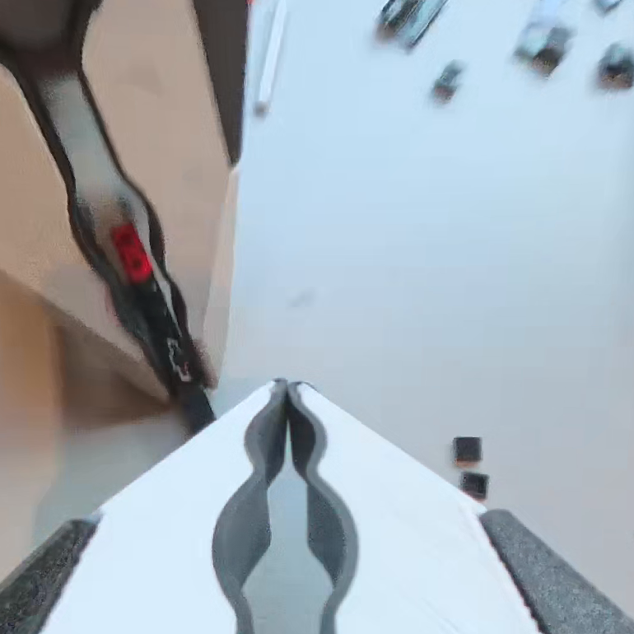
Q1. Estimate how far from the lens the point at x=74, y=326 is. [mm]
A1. Maybe 170 mm.

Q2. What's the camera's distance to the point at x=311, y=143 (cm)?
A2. The depth is 23 cm.

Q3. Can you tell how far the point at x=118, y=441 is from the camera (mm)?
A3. I'd say 190 mm.

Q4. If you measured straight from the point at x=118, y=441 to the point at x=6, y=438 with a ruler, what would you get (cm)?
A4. They're about 3 cm apart.

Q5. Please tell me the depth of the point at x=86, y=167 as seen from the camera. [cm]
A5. It's roughly 22 cm from the lens.

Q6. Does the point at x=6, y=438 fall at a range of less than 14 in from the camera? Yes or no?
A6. Yes

